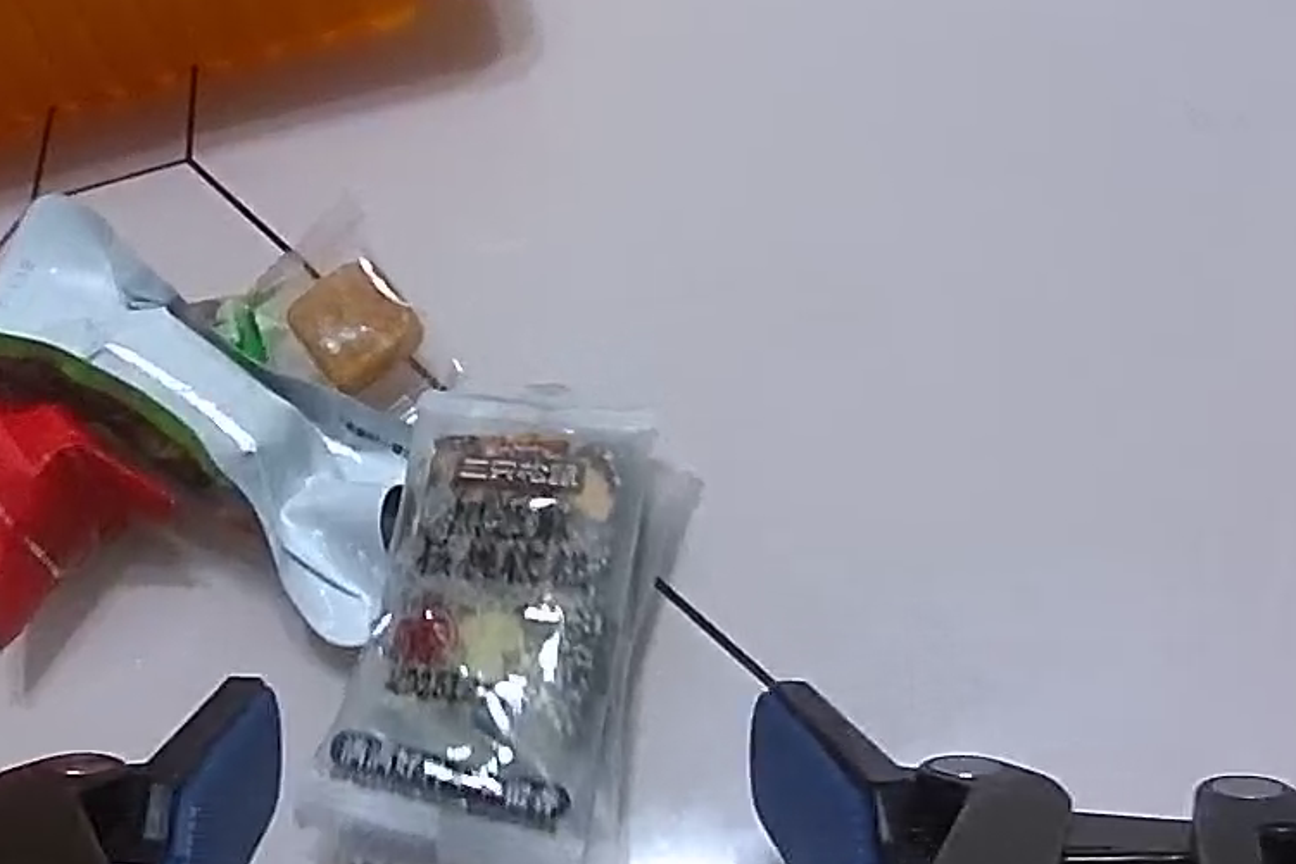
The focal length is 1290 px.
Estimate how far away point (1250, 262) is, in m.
0.243
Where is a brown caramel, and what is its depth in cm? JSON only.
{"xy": [354, 328], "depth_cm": 24.7}
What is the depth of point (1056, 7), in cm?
30.8
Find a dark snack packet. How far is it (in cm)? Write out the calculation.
Location: (501, 587)
Edge pixels: (383, 628), (642, 676)
Span in the image = √((642 − 383)² + (676 − 628)²) = 263 px
True span ≈ 4.1 cm
Distance = focal length × true span ÷ span in the image = 1290 × 4.1 ÷ 263 = 20.1 cm
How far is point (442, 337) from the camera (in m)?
0.269
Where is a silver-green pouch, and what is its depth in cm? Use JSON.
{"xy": [173, 380], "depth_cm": 22.6}
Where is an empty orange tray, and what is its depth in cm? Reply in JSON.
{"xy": [104, 18], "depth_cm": 32.1}
